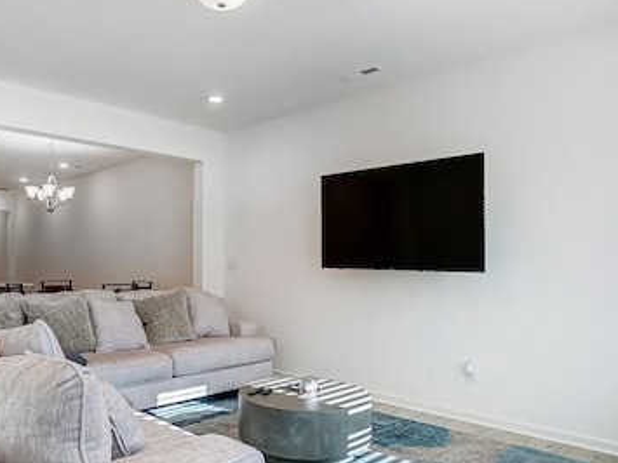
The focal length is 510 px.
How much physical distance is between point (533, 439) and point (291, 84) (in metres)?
3.32

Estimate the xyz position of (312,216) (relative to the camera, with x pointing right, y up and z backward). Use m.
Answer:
(0.00, 0.13, -5.24)

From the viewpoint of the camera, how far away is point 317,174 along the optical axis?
5220mm

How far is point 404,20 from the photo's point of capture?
3534 millimetres

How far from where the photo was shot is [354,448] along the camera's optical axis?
3.08 m

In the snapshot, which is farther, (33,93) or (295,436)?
(33,93)

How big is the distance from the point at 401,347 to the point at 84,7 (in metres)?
3.51

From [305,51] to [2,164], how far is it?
226 inches

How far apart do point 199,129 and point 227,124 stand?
0.35 m

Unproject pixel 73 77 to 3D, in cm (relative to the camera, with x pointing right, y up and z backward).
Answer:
(-198, 129, -416)

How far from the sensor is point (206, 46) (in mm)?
3719

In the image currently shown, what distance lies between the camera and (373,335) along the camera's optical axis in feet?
15.4

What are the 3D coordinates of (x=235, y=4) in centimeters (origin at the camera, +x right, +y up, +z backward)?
(-41, 119, -281)

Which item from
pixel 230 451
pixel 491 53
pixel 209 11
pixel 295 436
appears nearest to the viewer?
pixel 230 451

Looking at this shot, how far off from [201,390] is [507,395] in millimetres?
2369

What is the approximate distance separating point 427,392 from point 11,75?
4329 mm

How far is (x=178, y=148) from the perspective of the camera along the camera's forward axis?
562 cm

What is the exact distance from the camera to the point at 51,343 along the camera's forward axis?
207 centimetres

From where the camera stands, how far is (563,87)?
3.92 m

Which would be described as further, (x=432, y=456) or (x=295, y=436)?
(x=432, y=456)

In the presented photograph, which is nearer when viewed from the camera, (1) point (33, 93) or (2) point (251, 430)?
(2) point (251, 430)

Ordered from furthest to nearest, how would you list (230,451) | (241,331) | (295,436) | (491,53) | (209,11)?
(241,331) > (491,53) > (209,11) > (295,436) > (230,451)

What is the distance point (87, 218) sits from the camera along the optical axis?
8.54 m
